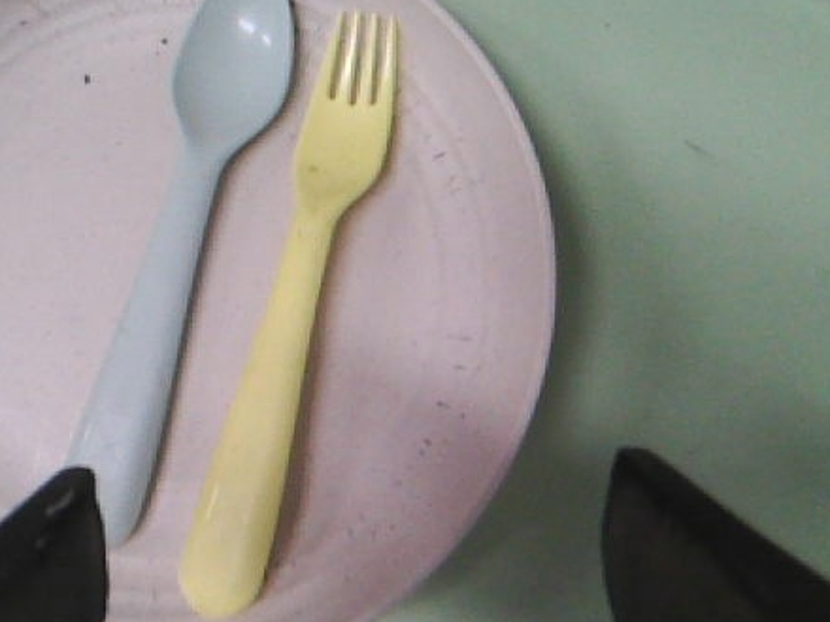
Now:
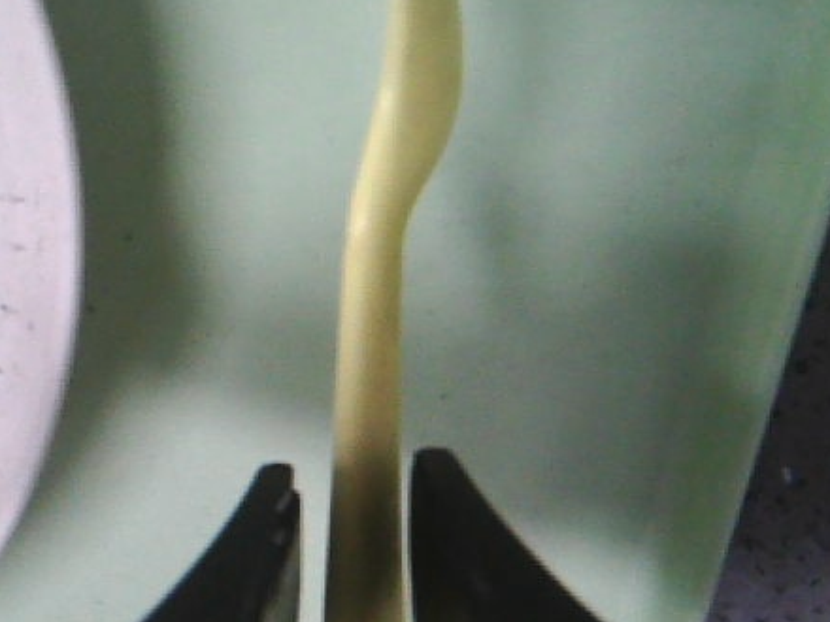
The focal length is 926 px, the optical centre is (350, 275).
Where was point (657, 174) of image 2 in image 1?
out of view
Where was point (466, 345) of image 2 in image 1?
[716, 484]
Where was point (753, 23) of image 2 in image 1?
out of view
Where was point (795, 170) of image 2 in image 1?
out of view
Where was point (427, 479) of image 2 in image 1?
on the gripper
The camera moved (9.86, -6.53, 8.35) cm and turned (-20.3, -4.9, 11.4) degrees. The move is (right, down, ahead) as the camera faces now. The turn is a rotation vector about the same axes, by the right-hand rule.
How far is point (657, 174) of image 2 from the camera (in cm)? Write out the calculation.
Match in image 1: out of view, so can't triangulate
Depth by eye ≈ 14.8 cm
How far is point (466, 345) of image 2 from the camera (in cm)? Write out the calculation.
Match in image 1: (716, 484)
Lens distortion: small
Corrected for the turn = (716, 484) rotated by (20.3, 4.9, -11.4) degrees = (813, 68)
Disparity in x = 813 − 466 = 347 px
Pixels from centre = 813 − 350 = 463 px
Depth = (focal length × move right − pixels from centre × move ahead) ÷ disparity = (926 × 9.86 − 463 × 8.35) ÷ 347 = (9130.36 − 3866.05) ÷ 347 = 5264.31 ÷ 347 = 15.2 cm
